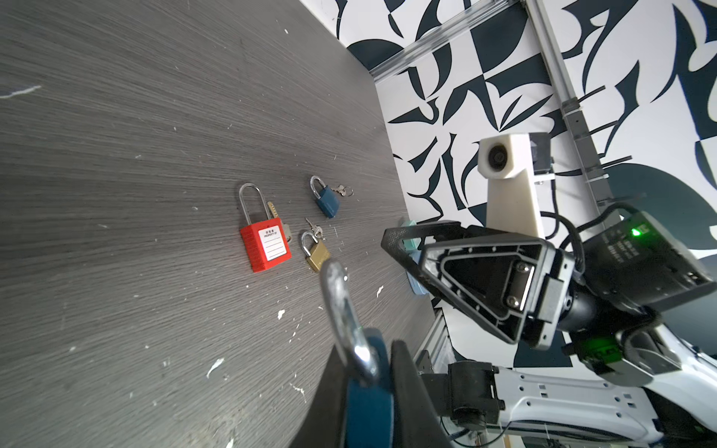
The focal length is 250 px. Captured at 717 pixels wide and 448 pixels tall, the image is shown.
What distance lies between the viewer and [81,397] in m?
0.145

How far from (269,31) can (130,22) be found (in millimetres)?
207

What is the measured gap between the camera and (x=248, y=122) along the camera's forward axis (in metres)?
0.304

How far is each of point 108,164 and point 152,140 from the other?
0.124 ft

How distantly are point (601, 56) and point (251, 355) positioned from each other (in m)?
0.879

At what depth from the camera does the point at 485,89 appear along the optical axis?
0.704m

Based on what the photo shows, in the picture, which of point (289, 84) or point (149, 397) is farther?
point (289, 84)

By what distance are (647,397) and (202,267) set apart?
1.899 feet

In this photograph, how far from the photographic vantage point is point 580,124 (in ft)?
1.930

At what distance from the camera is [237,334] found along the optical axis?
23.0cm

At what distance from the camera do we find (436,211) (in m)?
0.770

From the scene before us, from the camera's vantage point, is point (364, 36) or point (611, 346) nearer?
point (611, 346)

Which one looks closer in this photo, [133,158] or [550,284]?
[550,284]

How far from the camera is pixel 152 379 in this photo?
173 millimetres

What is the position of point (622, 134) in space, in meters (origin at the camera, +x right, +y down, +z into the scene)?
(0.581, -0.169, 0.570)

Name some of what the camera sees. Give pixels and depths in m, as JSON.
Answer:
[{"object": "brass padlock", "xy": [316, 254], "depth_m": 0.337}, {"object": "small blue padlock", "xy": [326, 200], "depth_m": 0.380}]

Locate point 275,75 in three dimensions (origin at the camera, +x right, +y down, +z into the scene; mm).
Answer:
(-137, -192, 373)

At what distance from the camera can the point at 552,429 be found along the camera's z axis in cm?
38.5
